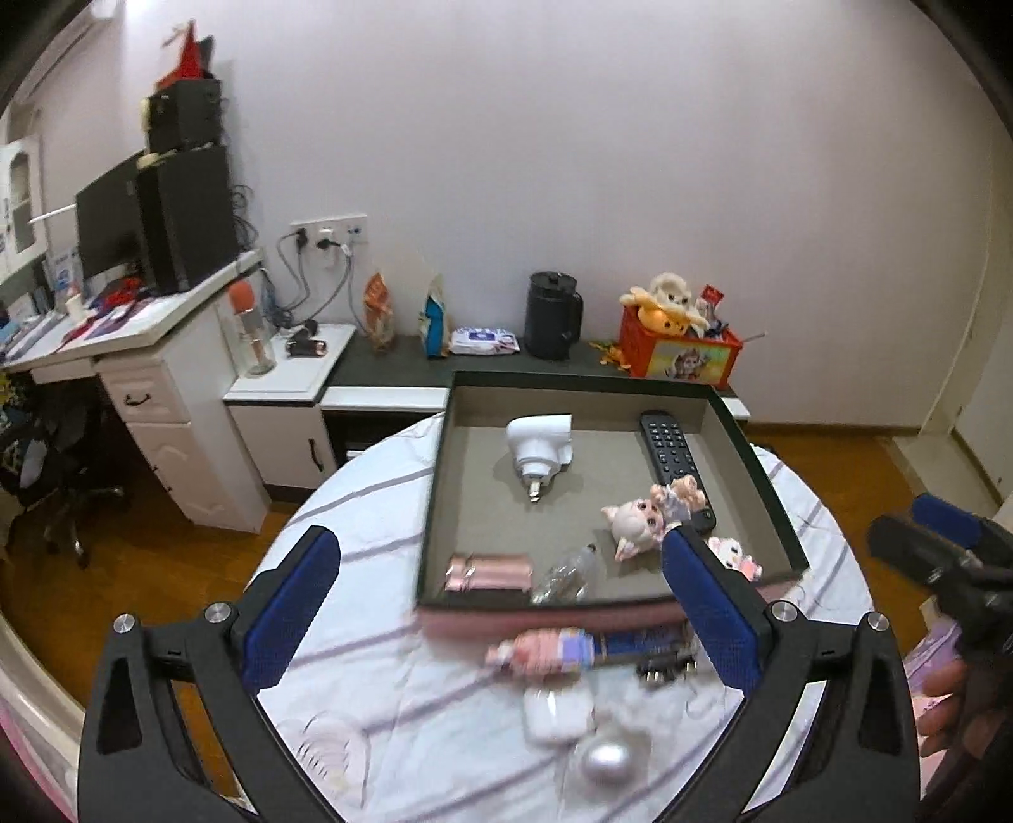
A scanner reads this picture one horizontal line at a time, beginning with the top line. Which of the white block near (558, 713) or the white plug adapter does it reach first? the white plug adapter
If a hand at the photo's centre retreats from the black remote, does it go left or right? left
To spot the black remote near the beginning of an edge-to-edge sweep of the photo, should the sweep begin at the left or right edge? right
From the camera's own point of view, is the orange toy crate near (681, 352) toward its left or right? right
